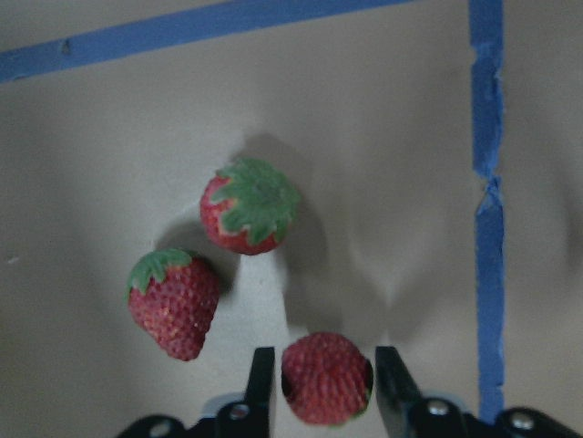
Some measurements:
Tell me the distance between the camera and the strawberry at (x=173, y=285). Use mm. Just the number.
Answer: 141
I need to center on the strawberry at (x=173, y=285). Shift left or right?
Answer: left
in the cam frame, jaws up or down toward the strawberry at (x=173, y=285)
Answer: up
